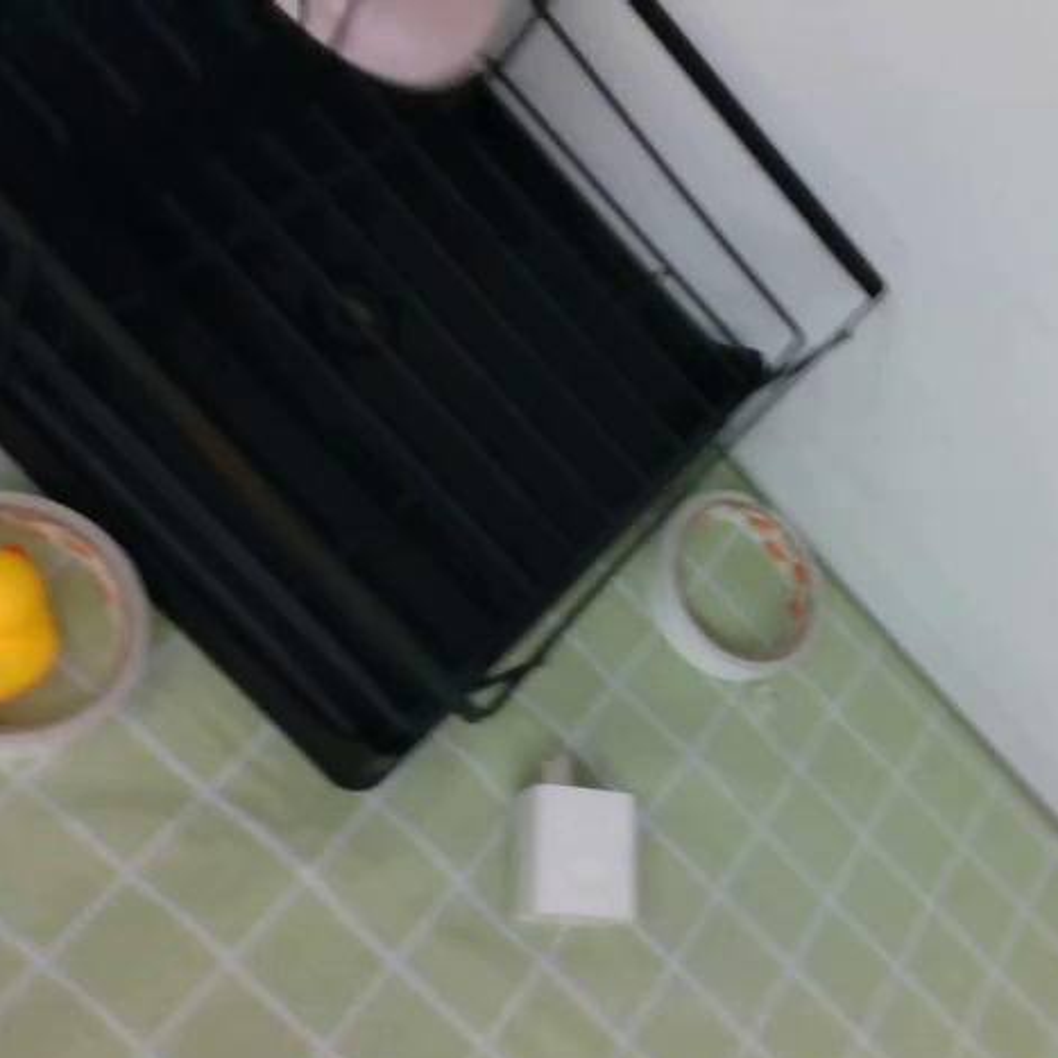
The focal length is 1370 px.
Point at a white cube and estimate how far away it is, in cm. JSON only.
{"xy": [574, 832], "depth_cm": 54.3}
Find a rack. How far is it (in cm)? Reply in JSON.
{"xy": [336, 334], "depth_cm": 56.2}
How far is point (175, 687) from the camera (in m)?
0.507
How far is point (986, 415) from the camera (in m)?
0.606
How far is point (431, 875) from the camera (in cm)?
53.5
